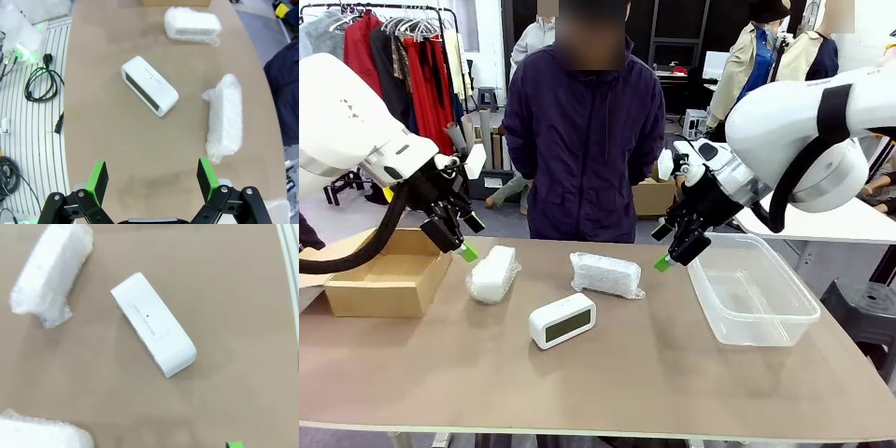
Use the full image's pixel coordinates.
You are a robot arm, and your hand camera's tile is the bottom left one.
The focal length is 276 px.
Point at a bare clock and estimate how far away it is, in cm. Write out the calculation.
Location: (153, 324)
Edge pixels: (138, 335), (171, 312)
Apparent span = √((171 - 138)² + (335 - 312)²) = 40 px
Physical span ≈ 4.9 cm
Depth = focal length × physical span / apparent span = 276 × 4.9 / 40 = 33.8 cm
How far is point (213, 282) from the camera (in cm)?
40.7
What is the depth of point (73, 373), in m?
0.402
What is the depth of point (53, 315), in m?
0.393
